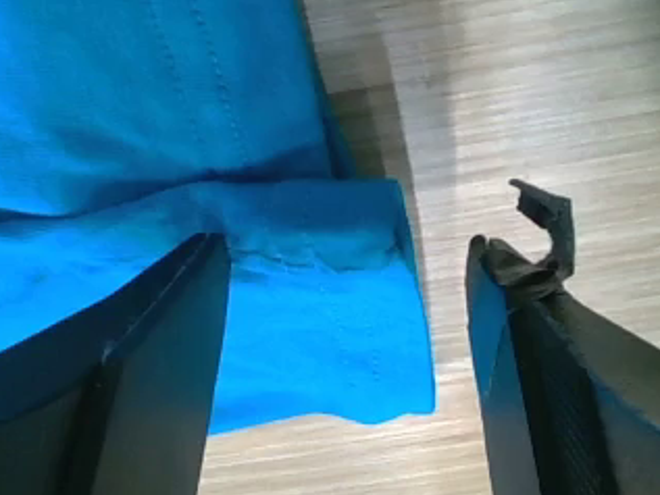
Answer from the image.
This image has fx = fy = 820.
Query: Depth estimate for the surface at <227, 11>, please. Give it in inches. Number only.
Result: 4.8
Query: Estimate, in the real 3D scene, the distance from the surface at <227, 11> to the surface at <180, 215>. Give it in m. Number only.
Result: 0.043
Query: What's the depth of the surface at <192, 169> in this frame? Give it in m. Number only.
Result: 0.148
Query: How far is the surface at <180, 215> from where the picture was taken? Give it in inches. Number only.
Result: 6.0
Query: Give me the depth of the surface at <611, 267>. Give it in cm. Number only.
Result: 18.8
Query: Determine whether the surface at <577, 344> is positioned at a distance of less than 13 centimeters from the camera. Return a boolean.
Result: True
